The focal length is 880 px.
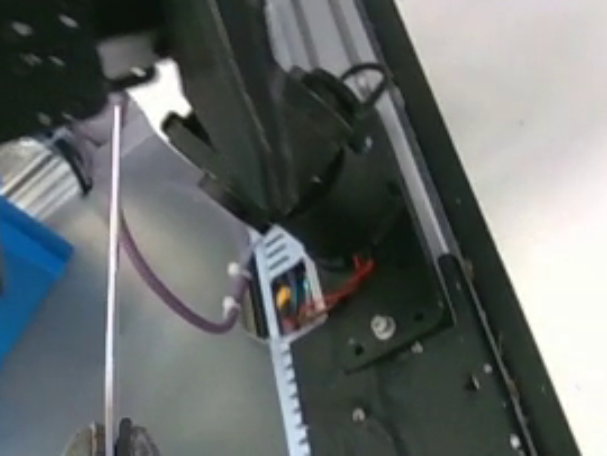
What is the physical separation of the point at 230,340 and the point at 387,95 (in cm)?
19.6

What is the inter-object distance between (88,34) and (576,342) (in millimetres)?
319

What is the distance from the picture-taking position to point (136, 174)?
0.791m

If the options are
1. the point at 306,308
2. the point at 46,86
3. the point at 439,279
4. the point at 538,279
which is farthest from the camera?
the point at 306,308

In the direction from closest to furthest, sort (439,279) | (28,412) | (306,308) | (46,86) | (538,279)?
1. (46,86)
2. (538,279)
3. (439,279)
4. (306,308)
5. (28,412)

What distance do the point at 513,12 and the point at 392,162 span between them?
0.118 meters

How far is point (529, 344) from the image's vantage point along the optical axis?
18.47 inches

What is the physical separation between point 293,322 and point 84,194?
0.337m

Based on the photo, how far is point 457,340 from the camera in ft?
1.610

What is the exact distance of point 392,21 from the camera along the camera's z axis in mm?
672

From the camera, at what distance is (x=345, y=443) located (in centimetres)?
49.4

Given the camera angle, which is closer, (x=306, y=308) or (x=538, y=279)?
(x=538, y=279)

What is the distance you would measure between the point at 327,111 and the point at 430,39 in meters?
0.185

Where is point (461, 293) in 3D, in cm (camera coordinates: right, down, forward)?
(8.5, 3.7, 50.6)

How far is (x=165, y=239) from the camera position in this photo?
2.333 feet

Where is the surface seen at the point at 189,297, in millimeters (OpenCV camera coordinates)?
(-85, 52, 652)

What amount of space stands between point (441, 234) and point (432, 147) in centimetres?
6.9

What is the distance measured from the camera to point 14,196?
3.016 ft

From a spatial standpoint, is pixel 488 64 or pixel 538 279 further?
pixel 488 64

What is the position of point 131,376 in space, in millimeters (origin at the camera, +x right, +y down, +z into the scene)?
(-129, 111, 647)

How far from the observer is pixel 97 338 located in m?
0.690

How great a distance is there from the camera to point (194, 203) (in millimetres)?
707

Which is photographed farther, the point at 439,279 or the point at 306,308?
the point at 306,308
